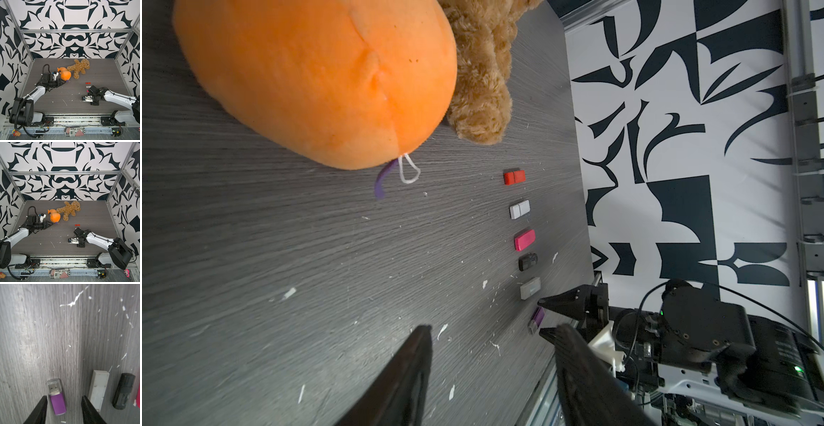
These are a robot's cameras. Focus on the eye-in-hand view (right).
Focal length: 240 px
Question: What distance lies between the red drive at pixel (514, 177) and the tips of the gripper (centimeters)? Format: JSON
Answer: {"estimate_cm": 28.4}

